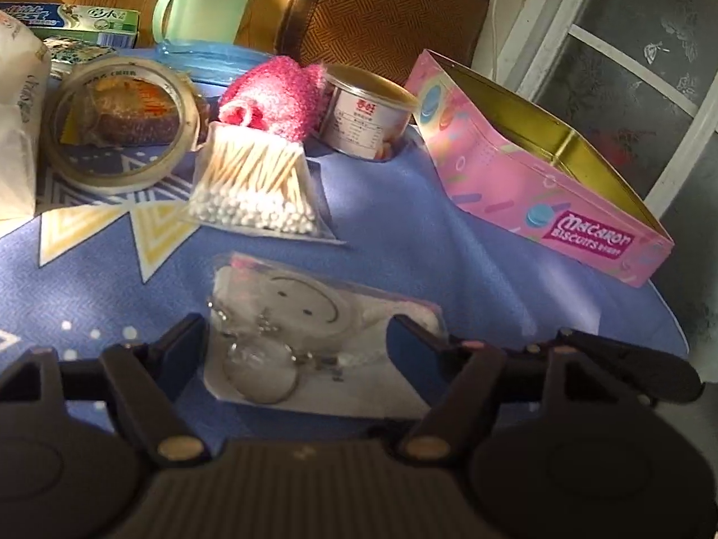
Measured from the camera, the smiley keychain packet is 16.0 centimetres away.
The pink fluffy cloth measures 6.3 centimetres across.
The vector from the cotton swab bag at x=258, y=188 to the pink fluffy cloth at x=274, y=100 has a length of 7.1 centimetres.
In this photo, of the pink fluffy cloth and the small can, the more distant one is the small can.
